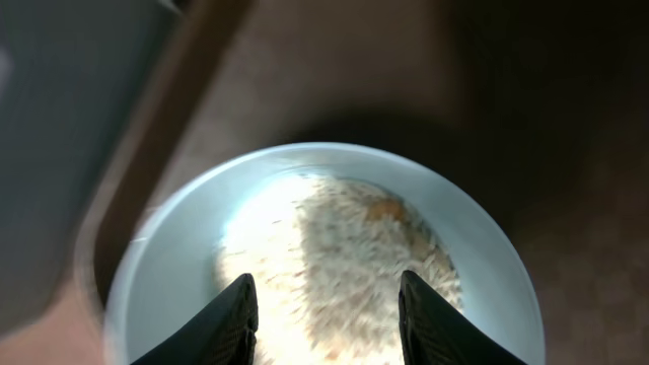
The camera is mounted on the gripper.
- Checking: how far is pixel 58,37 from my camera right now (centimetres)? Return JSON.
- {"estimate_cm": 12.6}
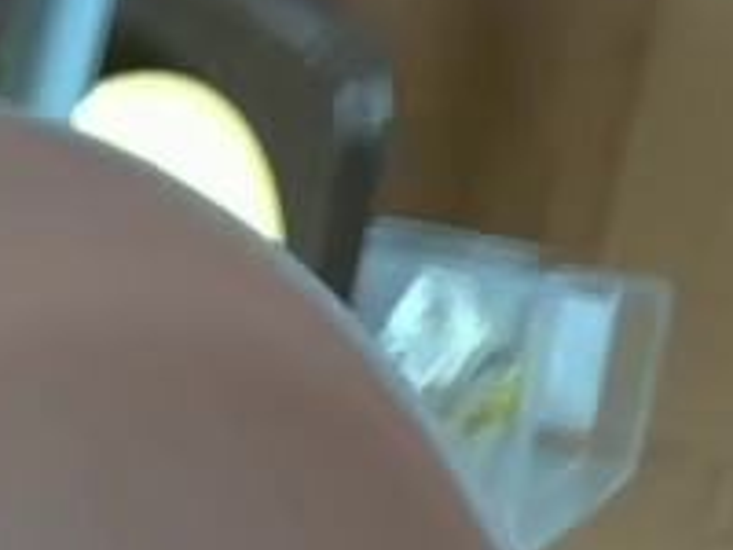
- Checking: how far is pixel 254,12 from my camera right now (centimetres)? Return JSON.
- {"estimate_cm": 42.3}
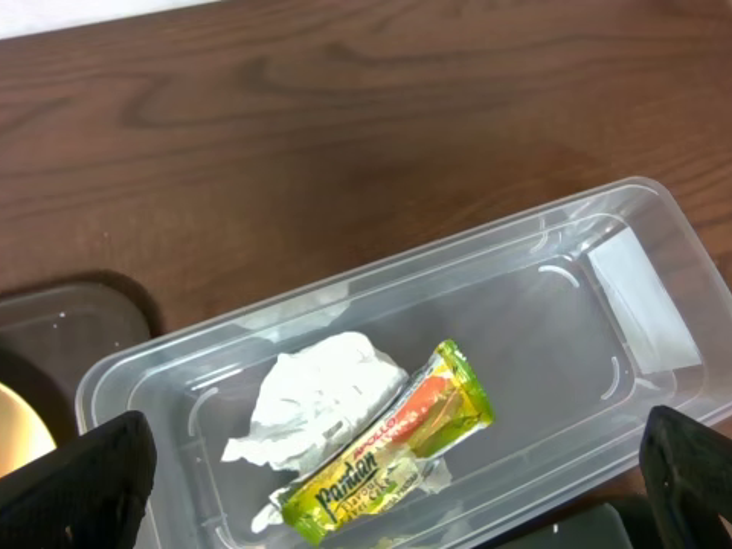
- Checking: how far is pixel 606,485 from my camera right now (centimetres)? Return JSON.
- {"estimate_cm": 31.8}
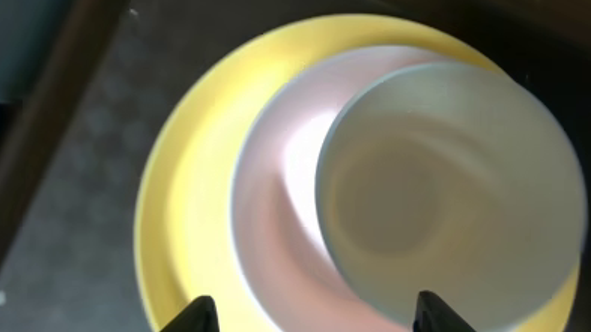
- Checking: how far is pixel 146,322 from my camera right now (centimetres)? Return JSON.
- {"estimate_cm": 21.4}
